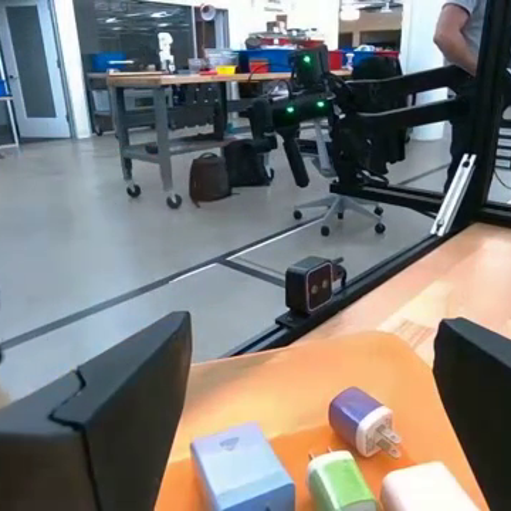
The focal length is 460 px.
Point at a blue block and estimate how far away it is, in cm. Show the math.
Position in the image: (247, 481)
Edge pixels: (203, 487), (280, 463)
Size in the image = √((280 - 203)² + (487 - 463)²) = 81 px
Physical size ≈ 4.5 cm
Distance from the camera = focal length × physical size / size in the image = 460 × 4.5 / 81 = 25.6 cm
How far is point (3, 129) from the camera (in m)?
5.598
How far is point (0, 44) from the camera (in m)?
5.353
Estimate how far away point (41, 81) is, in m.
5.552
